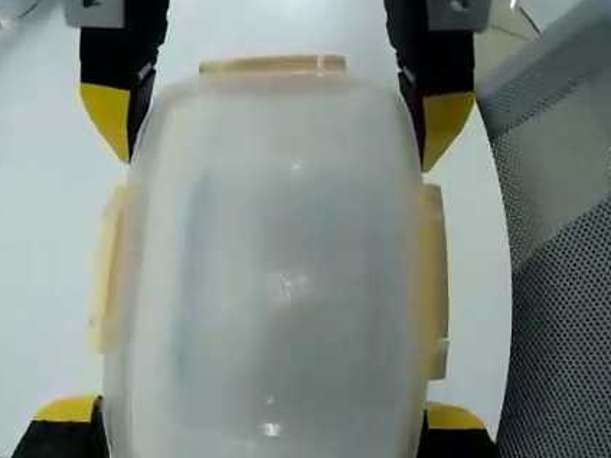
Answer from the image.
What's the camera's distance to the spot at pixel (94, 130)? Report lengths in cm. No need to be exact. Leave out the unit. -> 20
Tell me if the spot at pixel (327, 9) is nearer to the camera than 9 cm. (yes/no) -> no
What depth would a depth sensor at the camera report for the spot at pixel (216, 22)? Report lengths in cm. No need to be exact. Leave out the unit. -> 23
